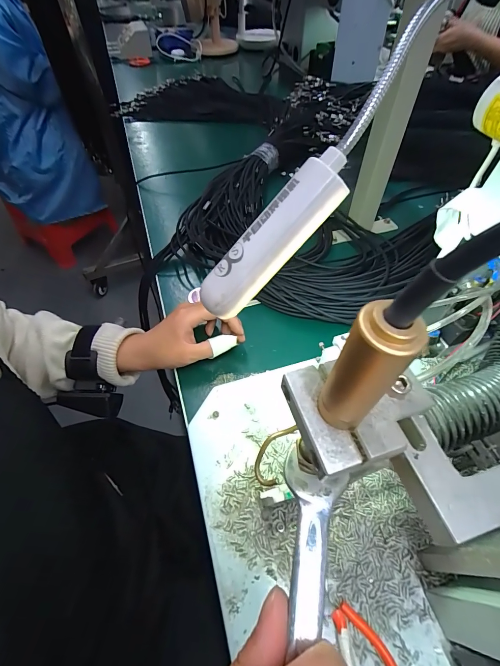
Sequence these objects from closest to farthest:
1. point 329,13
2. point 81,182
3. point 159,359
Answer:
point 159,359, point 329,13, point 81,182

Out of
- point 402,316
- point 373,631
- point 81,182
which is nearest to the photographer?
point 402,316

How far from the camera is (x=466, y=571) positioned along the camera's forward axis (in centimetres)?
21.4

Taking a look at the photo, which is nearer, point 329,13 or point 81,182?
point 329,13

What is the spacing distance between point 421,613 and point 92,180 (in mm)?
1721

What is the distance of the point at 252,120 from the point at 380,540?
3.038 ft

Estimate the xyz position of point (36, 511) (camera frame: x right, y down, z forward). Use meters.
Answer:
(-0.159, 0.131, 0.245)

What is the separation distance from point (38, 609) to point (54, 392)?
20.0cm

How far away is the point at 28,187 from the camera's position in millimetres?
1309

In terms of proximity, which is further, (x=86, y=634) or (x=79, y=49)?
(x=79, y=49)

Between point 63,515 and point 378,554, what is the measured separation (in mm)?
260

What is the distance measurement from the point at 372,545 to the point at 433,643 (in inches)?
2.49

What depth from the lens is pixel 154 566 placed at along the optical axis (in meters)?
0.401

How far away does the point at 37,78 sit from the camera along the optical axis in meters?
1.058

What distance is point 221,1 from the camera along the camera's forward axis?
1185 mm

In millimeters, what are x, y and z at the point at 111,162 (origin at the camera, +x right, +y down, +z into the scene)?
(-506, -626, 1101)

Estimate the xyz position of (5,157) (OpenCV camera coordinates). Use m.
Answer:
(-0.975, -0.706, 1.200)

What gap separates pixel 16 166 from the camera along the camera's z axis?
4.017 ft

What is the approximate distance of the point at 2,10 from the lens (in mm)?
915

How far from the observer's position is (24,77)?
1043 mm

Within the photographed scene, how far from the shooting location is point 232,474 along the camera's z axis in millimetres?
299

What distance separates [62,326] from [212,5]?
1.638 m

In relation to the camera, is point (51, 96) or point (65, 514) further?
point (51, 96)
